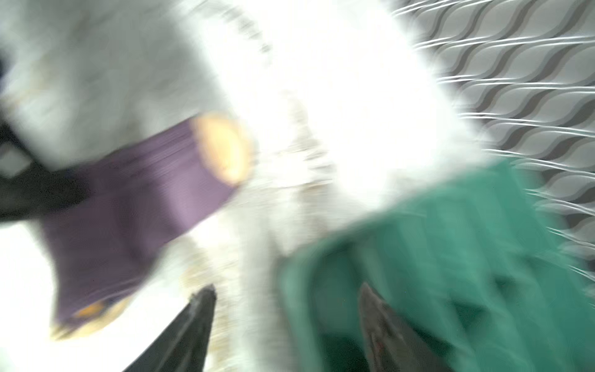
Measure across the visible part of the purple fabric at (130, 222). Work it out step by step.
Actual size ≈ 9.4 cm
Edges: (102, 159), (151, 267)
Apparent size = √((151 − 102)² + (267 − 159)²) = 119 px
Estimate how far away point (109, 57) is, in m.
0.205
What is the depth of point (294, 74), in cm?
27.7
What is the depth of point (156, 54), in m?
0.222
